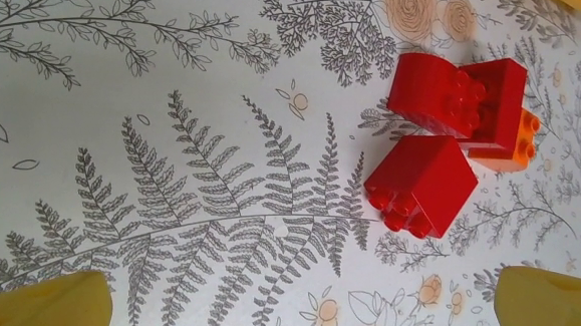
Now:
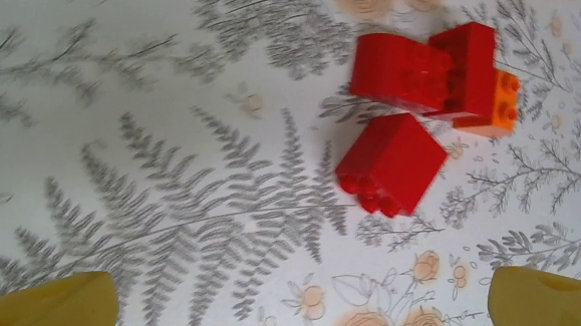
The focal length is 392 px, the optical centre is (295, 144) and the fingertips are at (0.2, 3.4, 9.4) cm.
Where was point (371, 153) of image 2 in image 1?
[410, 170]
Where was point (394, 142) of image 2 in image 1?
[436, 163]
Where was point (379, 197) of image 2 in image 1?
[411, 215]
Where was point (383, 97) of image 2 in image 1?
[416, 117]
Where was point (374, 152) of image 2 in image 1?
[415, 170]
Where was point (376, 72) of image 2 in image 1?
[419, 92]
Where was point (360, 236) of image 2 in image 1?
[378, 252]
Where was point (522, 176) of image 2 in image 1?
[516, 212]
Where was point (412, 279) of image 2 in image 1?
[417, 301]
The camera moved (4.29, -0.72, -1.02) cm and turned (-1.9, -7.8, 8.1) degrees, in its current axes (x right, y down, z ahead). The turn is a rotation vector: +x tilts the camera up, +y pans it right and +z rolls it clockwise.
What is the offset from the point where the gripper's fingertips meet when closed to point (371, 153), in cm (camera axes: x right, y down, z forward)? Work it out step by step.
Same point in image 1: (410, 170)
Lens distortion: small
Corrected for the turn = (410, 170) rotated by (1.9, 7.8, -8.1) degrees = (472, 137)
Parallax in x = 472 − 371 = 101 px
Pixels from centre = 472 − 295 = 177 px
Depth = (focal length × move right − pixels from centre × move ahead) / parallax = (392 × 4.29 − 177 × (-1.02)) / 101 = (1681.68 − (-180.54)) / 101 = 1862.22 / 101 = 18.4 cm
Right of the camera = (x − centre x) × depth / focal length = (371 − 295) × 18.4 / 392 = 3.6 cm
Down from the camera = (y − centre y) × depth / focal length = (153 − 144) × 18.4 / 392 = 0.4 cm
Offset = (right, down, depth) − fingertips = (3.6, 0.4, 18.4) − (0.2, 3.4, 9.4) = (3.4, -3.0, 9.0) cm
Between the fingers? no
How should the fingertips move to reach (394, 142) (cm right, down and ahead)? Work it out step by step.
Same point in image 1: (436, 163)
Lens distortion: small
Corrected for the turn = (436, 163) rotated by (1.9, 7.8, -8.1) degrees = (500, 126)
Parallax in x = 500 − 394 = 106 px
Pixels from centre = 500 − 295 = 205 px
Depth = (focal length × move right − pixels from centre × move ahead) / parallax = (392 × 4.29 − 205 × (-1.02)) / 106 = (1681.68 − (-209.1)) / 106 = 1890.78 / 106 = 17.8 cm
Right of the camera = (x − centre x) × depth / focal length = (394 − 295) × 17.8 / 392 = 4.5 cm
Down from the camera = (y − centre y) × depth / focal length = (142 − 144) × 17.8 / 392 = -0.1 cm
Offset = (right, down, depth) − fingertips = (4.5, -0.1, 17.8) − (0.2, 3.4, 9.4) = (4.3, -3.5, 8.4) cm
Between the fingers? no
